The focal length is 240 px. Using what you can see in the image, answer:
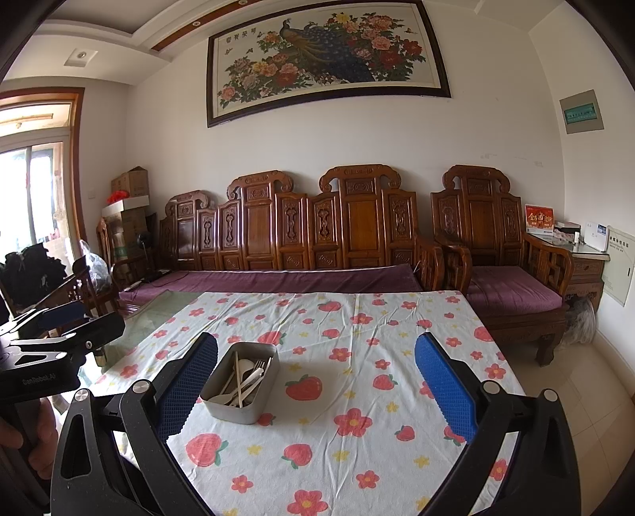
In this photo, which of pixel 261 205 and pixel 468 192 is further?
pixel 261 205

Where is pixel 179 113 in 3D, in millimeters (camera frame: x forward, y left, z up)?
(1561, 1190, 1342)

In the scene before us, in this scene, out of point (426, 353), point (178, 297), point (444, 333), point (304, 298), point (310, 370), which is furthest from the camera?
point (178, 297)

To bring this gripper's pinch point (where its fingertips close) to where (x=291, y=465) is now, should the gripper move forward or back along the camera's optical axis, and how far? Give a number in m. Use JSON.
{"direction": "forward", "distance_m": 0.167}

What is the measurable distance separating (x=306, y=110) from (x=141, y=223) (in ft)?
5.471

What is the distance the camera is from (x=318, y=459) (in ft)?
1.001

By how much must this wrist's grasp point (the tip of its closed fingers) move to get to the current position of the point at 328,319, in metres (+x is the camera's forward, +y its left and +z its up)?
(0.611, -0.035, -0.122)

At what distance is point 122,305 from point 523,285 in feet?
8.485

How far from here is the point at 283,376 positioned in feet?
1.694

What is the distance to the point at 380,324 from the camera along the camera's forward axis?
682 mm

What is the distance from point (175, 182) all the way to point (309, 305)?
173.4 centimetres

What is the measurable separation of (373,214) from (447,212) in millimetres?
477

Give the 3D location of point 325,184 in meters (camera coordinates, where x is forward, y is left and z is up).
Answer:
(1.491, -0.059, 0.527)

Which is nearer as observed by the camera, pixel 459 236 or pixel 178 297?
pixel 178 297

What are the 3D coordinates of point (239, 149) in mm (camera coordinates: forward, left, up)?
(1570, 561, 859)

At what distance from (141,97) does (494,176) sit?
10.606 ft

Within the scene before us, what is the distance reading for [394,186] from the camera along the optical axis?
4.551ft

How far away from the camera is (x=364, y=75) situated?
1.216m

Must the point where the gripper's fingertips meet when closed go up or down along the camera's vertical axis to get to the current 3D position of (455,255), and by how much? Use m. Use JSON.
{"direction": "up", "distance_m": 0.095}

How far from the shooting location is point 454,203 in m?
1.311

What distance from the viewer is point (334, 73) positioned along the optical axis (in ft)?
4.102

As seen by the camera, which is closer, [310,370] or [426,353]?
[426,353]

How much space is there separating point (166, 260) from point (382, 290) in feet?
5.872

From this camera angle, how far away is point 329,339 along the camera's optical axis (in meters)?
0.641

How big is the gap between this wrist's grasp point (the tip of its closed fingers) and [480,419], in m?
0.092

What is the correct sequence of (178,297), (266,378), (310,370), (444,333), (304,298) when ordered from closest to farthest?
(266,378) → (310,370) → (444,333) → (304,298) → (178,297)

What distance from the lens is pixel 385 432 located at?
342 millimetres
